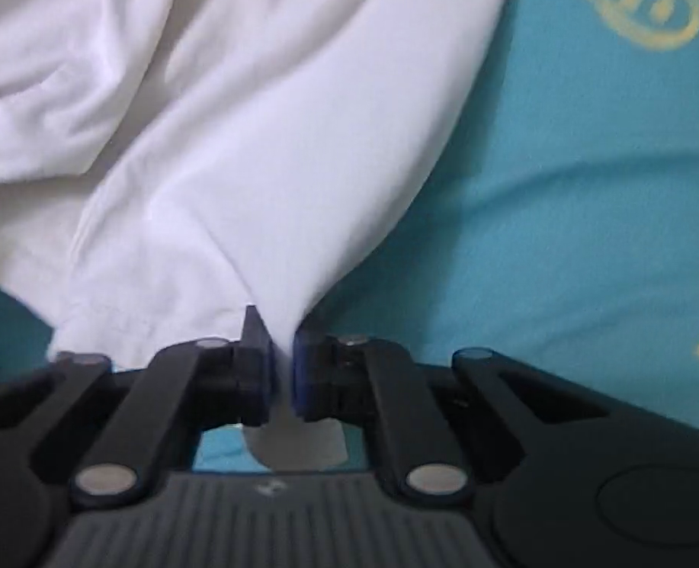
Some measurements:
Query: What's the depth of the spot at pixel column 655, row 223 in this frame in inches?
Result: 9.0 inches
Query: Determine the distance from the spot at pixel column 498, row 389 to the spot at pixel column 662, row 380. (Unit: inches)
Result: 6.9 inches
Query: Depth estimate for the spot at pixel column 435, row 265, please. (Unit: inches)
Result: 9.4 inches
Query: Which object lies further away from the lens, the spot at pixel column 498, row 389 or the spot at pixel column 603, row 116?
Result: The spot at pixel column 603, row 116
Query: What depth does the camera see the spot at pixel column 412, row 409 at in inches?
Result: 3.1 inches
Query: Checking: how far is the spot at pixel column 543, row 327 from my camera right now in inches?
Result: 8.9 inches
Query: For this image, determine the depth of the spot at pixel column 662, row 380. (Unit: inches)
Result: 8.5 inches
